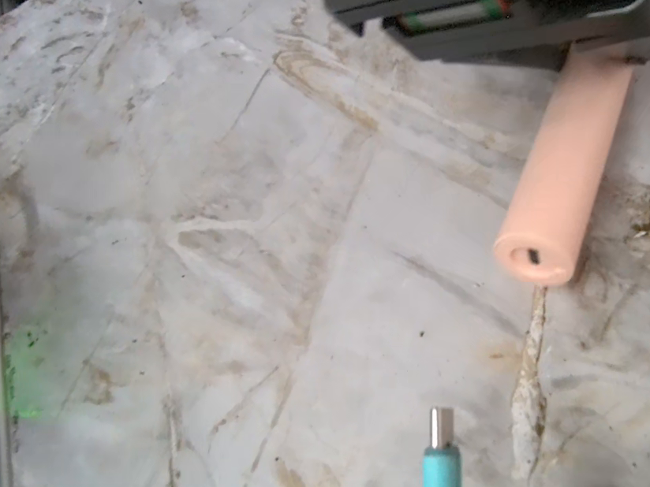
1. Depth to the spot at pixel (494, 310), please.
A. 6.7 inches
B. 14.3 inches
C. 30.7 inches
A
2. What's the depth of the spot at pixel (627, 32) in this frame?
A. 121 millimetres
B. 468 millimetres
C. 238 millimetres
A
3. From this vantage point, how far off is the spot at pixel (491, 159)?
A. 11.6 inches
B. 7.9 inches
B
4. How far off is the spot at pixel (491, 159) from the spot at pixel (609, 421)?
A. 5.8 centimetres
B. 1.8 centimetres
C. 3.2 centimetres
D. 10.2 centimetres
D
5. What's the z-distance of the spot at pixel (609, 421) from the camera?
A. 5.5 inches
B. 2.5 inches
A
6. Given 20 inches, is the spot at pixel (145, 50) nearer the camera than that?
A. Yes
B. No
A
